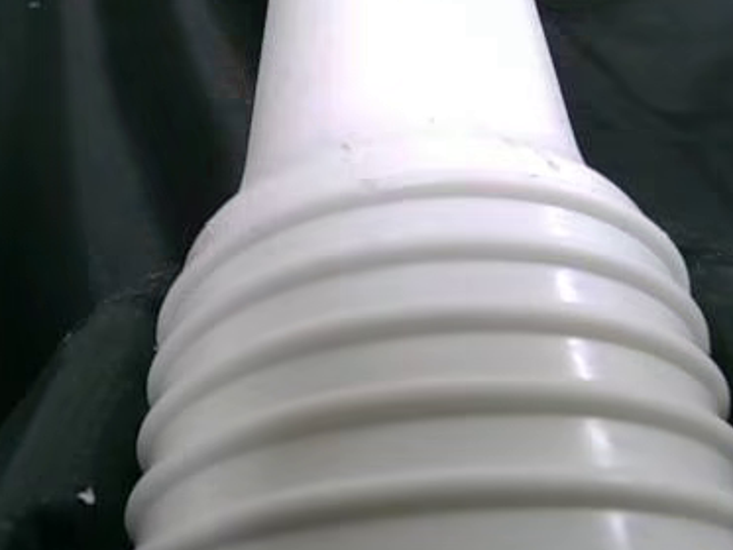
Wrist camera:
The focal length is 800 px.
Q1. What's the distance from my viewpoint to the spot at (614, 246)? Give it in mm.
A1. About 62 mm.

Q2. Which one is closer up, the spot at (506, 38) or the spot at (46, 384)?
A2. The spot at (46, 384).

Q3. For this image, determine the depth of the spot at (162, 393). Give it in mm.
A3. About 65 mm.

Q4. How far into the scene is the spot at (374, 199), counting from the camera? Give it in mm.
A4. About 60 mm.

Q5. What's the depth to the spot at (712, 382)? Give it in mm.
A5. About 62 mm.

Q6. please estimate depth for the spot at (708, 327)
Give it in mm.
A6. About 72 mm.

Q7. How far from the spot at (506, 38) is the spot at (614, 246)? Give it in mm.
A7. About 36 mm.

